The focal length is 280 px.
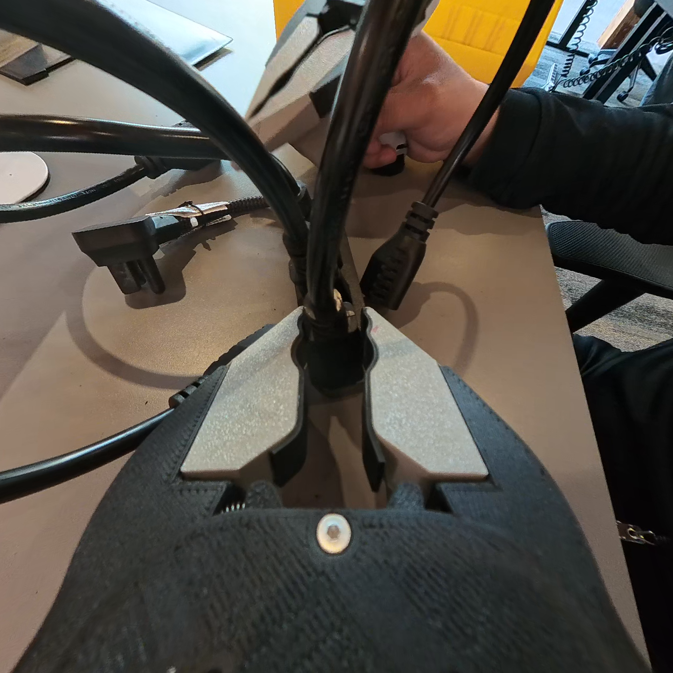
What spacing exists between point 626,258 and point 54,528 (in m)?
0.56

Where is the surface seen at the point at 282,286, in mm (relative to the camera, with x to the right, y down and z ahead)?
(-38, -35, 196)

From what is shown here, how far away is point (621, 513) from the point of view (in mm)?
250

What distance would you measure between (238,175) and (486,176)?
22.4 cm

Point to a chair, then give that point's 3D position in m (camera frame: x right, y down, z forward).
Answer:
(611,251), at (0.343, -0.106, 0.352)

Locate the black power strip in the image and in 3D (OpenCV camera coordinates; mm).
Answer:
(333, 358), at (-1, 10, 133)

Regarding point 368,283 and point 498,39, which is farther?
point 498,39

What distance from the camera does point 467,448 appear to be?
6.8 centimetres

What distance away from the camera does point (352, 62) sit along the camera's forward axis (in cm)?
5.3

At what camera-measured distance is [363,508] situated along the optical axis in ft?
0.49

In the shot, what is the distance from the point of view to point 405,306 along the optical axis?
0.674 feet

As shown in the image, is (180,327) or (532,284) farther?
(532,284)

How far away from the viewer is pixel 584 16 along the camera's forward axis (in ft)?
8.15

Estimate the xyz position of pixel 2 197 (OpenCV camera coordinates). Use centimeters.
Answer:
(-22.2, -9.2, 18.8)

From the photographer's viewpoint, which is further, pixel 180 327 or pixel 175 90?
pixel 180 327

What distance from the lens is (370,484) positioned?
140 millimetres

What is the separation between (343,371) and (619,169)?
0.31 metres

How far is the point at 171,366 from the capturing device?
0.16m

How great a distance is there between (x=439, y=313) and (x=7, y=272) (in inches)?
10.90
